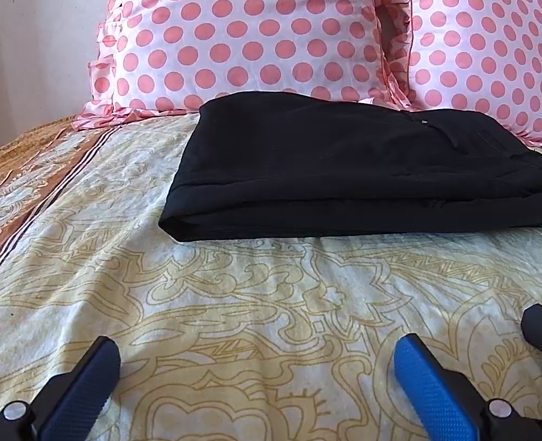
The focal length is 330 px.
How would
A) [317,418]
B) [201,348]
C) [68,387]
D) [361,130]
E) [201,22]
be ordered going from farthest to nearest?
[201,22] > [361,130] > [201,348] > [317,418] > [68,387]

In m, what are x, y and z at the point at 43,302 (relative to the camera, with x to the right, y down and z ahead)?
(-0.110, 0.038, 0.129)

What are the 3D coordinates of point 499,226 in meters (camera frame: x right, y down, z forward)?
(0.146, 0.001, 0.176)

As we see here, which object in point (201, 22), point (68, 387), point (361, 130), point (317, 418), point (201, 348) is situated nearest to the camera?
point (68, 387)

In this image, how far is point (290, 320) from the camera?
5.12 inches

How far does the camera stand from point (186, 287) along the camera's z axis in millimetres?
144

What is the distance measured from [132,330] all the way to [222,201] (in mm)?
79

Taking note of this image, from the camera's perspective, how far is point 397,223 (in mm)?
174

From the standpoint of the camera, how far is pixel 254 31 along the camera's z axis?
0.41 metres

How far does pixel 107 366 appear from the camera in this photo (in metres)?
0.09

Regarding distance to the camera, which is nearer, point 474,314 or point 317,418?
point 317,418

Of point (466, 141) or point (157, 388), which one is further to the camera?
point (466, 141)

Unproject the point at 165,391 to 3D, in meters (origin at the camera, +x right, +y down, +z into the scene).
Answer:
(-0.036, 0.058, 0.098)

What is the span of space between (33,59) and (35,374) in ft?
2.29

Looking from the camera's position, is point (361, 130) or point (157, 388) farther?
point (361, 130)

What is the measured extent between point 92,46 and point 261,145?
0.51 meters

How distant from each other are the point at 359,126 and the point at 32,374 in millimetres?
285

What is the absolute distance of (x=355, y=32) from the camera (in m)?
0.43

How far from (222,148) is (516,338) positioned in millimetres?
214

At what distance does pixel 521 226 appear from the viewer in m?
0.18

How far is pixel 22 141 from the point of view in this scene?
42.0 centimetres

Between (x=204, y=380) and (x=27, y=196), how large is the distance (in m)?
0.25

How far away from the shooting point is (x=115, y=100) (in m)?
0.46
